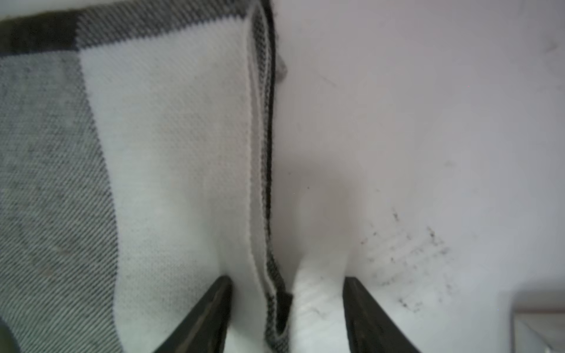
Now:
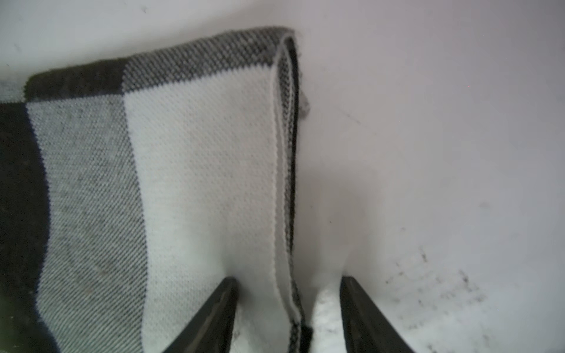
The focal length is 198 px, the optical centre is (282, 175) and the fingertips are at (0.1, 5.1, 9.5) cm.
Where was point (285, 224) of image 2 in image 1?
[262, 187]
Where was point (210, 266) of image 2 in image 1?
[189, 237]
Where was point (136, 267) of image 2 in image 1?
[105, 244]
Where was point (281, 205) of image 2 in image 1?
[257, 168]
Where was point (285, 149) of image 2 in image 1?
[261, 111]
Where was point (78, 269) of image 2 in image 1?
[33, 251]
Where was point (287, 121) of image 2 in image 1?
[263, 85]
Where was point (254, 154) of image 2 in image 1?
[228, 115]
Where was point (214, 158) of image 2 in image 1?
[185, 122]
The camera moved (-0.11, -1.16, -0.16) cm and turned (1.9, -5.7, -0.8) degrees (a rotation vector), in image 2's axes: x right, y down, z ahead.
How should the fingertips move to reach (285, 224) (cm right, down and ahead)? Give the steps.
Same point in image 1: (262, 187)
Lens distortion: small, but non-square pixels can throw off triangulation
Depth ≈ 8.3 cm
Right of the camera = (x - centre x) × depth / focal length = (285 - 282) × 8.3 / 198 = 0.1 cm
Down from the camera = (y - centre y) × depth / focal length = (224 - 175) × 8.3 / 198 = 2.1 cm
From the fingertips = (right, down, depth) - fingertips = (0.1, 2.1, 8.3) - (0.1, 5.1, 9.5) = (0.0, -3.0, -1.2) cm
Between the fingers? no
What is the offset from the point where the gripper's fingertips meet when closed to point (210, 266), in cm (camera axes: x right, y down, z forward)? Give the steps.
Same point in image 1: (189, 237)
Lens distortion: small, but non-square pixels can throw off triangulation
Depth ≈ 9.3 cm
Right of the camera ≈ -3.4 cm
Down from the camera ≈ 3.9 cm
From the fingertips = (right, down, depth) - fingertips = (-3.4, 3.9, 9.3) - (0.1, 5.1, 9.5) = (-3.5, -1.2, -0.2) cm
Between the fingers? maybe
